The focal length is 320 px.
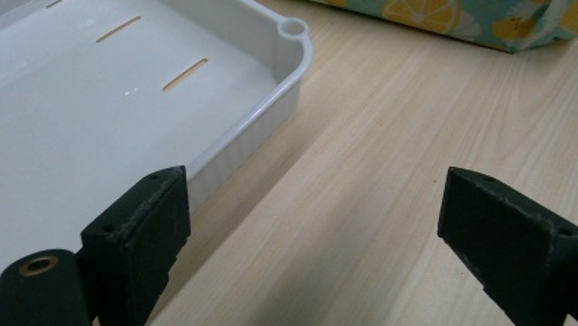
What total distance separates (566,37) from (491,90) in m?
0.07

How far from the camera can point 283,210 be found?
0.16m

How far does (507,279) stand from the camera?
73 mm

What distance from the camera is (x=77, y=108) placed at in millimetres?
180

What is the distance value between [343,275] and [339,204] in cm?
3.5

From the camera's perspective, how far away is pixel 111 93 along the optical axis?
18.7cm

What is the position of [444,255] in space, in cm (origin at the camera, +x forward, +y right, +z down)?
(15.2, 7.4, 4.4)

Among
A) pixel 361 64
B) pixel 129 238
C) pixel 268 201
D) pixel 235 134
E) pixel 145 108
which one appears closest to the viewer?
pixel 129 238

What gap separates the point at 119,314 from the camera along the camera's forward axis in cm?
6.6

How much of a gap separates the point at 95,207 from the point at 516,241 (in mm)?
167

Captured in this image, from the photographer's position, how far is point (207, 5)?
0.20 metres

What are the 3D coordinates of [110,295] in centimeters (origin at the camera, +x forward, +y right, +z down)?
(6.5, -3.7, 2.7)

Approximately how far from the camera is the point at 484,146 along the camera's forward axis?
0.18 m

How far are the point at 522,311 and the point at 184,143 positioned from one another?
156mm

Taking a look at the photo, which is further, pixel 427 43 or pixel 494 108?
pixel 427 43

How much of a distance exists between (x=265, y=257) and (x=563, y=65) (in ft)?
0.78

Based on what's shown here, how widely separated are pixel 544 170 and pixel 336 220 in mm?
123

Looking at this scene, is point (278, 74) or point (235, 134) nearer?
point (235, 134)

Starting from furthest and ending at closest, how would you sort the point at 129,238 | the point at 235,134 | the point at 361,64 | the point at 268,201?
1. the point at 361,64
2. the point at 268,201
3. the point at 235,134
4. the point at 129,238

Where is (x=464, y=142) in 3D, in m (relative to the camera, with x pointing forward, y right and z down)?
(0.184, 0.101, -0.012)

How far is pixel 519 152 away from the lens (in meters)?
0.18

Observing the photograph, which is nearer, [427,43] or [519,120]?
[519,120]

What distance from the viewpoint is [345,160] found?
175 mm
